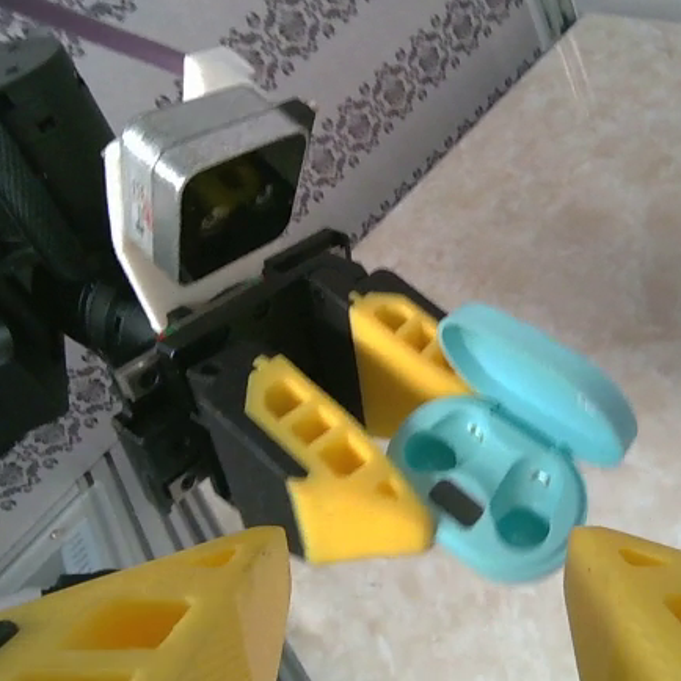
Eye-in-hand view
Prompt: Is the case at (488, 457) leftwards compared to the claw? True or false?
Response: false

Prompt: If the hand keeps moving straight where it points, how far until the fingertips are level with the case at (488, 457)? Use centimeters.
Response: around 6.7 centimeters

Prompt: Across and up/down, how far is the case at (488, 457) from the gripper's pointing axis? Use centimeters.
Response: right 1.7 centimeters and down 3.4 centimeters

